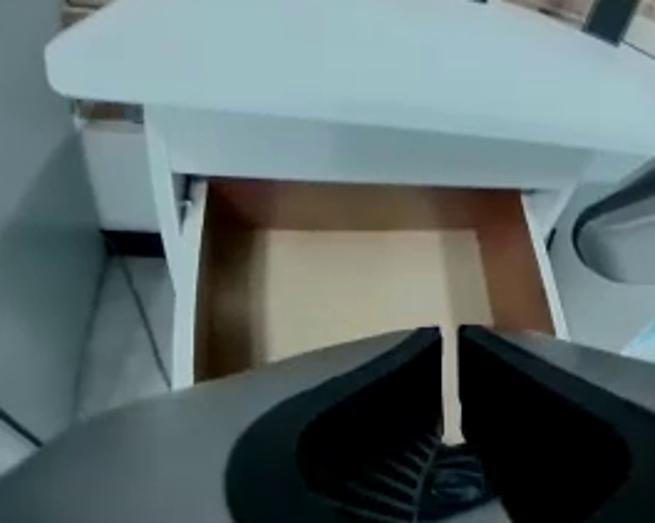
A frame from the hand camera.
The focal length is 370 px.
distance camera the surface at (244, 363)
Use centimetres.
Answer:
Approx. 33.4 cm
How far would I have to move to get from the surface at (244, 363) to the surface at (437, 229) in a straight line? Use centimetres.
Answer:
Approx. 23.0 cm
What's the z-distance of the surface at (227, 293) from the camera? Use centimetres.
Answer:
Approx. 34.9 cm
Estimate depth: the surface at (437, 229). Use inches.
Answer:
Approx. 15.6 in
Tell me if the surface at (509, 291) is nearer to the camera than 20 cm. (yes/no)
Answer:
No
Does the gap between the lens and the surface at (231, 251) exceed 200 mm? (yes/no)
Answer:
Yes
